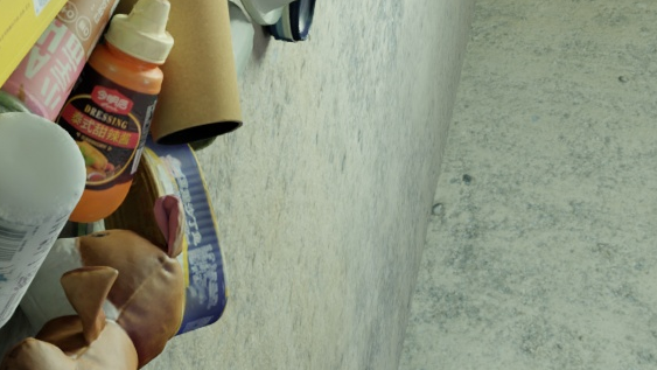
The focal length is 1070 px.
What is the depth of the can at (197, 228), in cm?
77.1
